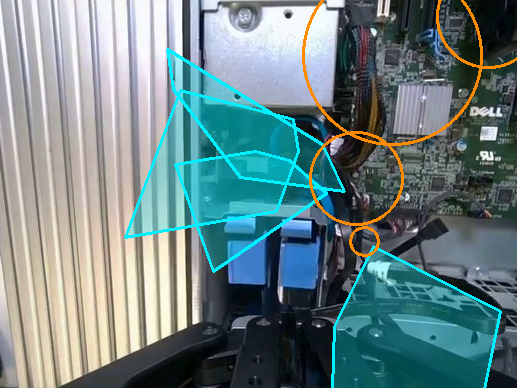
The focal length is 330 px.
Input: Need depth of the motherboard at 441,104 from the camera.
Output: around 272 mm
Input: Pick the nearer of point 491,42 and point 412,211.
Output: point 491,42
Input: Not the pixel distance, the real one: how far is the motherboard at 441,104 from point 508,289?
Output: around 176 mm
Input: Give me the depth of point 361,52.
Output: around 215 mm
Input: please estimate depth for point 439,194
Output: around 298 mm
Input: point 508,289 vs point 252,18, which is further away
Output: point 508,289
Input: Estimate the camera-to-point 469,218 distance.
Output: around 311 mm
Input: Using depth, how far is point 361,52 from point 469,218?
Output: around 199 mm
